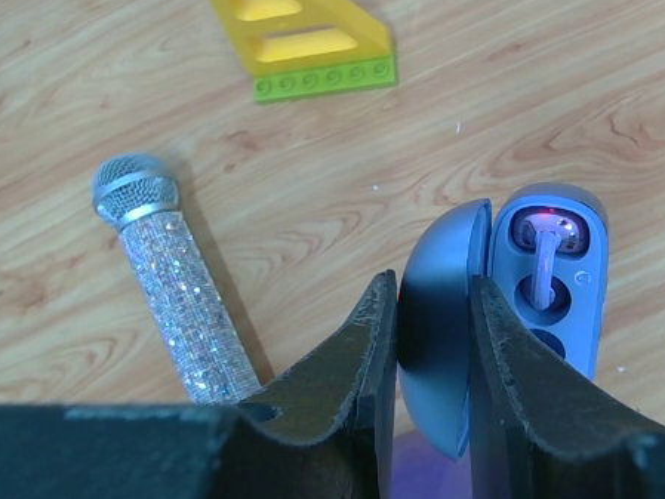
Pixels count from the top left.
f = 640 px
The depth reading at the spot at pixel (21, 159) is 50.0 cm.
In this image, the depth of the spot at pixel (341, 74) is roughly 41.4 cm.
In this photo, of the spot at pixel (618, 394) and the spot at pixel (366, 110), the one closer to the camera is the spot at pixel (618, 394).
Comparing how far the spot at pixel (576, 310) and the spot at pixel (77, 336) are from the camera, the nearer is the spot at pixel (576, 310).
